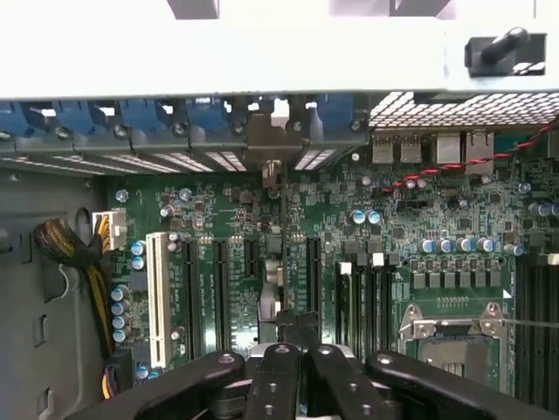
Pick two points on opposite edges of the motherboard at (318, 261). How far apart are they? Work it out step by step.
True span ≈ 27.5 cm
Endpoints: (113, 255), (516, 267)
Span in pixels = √((516 - 113)² + (267 - 255)²) = 403 px
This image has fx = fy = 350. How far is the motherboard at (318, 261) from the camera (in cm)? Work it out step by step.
Distance = focal length × true span / span in pixels = 350 × 27.5 / 403 = 23.9 cm
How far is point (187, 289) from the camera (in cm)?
22.9
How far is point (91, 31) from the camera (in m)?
0.077
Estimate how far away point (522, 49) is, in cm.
8.1
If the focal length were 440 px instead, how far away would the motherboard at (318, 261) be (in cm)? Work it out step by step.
Distance = focal length × true span / span in pixels = 440 × 27.5 / 403 = 30.0 cm
